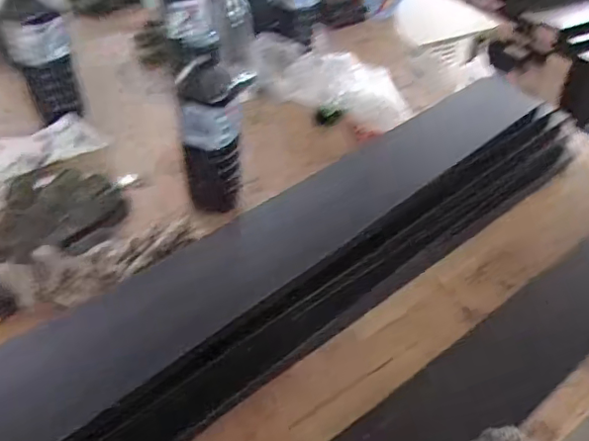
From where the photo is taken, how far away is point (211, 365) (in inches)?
17.39

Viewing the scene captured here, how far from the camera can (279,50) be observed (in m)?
0.833

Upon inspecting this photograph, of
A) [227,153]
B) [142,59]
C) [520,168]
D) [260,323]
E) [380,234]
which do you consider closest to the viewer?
[260,323]

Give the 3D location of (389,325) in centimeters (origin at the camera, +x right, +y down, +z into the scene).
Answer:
(10.0, 11.1, 57.5)

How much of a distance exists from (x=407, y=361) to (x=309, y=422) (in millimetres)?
110

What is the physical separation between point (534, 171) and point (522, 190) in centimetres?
3.0

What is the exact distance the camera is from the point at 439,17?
1.773 metres

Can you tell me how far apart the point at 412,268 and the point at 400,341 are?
82 millimetres

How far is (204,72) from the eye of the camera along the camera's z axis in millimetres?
563

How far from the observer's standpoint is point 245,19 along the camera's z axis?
778 mm

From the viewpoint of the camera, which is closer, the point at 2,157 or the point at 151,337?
the point at 151,337

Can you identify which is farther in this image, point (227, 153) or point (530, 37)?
point (530, 37)

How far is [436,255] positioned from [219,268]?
0.821ft

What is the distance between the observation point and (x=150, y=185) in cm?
70.0

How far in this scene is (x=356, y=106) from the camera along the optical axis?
77.8 centimetres

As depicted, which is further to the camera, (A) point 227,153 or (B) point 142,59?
(B) point 142,59

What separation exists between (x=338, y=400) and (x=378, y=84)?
45.8 centimetres

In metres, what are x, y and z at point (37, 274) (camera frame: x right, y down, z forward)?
(-0.247, 0.052, 0.553)

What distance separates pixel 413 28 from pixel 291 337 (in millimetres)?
1553

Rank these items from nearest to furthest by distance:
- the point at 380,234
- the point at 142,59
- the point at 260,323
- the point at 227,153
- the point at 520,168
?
the point at 260,323 → the point at 380,234 → the point at 227,153 → the point at 520,168 → the point at 142,59

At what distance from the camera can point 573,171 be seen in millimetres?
712

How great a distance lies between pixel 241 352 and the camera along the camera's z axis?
17.77 inches

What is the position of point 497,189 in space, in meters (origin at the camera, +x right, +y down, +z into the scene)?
(0.248, -0.038, 0.662)
